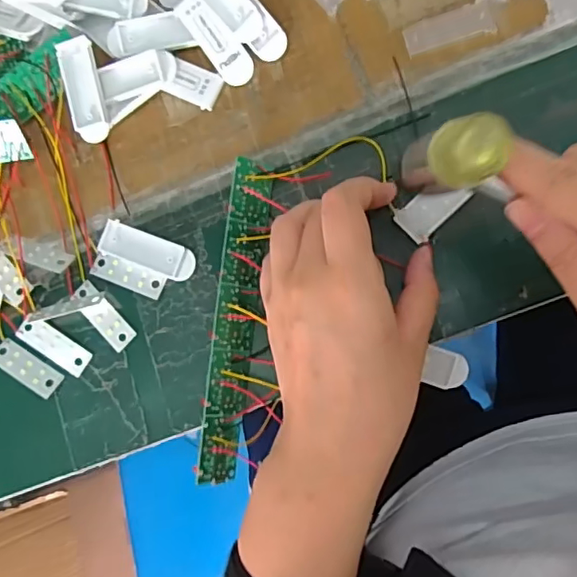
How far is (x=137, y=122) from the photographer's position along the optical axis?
0.335m

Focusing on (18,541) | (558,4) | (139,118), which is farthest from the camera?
(18,541)

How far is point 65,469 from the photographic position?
32.3 centimetres

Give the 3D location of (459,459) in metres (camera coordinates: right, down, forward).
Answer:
(0.113, 0.113, 0.366)

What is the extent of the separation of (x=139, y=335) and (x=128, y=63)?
159 mm

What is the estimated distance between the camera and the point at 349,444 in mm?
239

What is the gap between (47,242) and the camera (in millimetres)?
336

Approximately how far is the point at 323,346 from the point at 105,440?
6.23 inches

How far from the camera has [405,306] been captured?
271 millimetres

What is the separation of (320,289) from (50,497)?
74.1 centimetres

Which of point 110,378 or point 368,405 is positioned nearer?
point 368,405

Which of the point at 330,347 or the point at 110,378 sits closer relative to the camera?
the point at 330,347

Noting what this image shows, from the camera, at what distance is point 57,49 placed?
1.056 ft

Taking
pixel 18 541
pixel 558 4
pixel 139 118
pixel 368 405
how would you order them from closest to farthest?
pixel 368 405 < pixel 558 4 < pixel 139 118 < pixel 18 541

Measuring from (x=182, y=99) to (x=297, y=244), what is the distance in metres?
0.127

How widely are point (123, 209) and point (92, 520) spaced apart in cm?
75.3

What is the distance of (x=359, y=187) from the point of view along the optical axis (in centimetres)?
25.8

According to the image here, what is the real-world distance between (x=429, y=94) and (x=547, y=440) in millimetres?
222

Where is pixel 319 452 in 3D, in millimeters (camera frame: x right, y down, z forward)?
(13, 72, 242)

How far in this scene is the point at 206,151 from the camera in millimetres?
327

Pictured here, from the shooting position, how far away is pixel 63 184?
335 millimetres

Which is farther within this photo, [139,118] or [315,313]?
[139,118]

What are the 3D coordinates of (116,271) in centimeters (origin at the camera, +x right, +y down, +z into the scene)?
(-10.2, -1.0, 32.9)
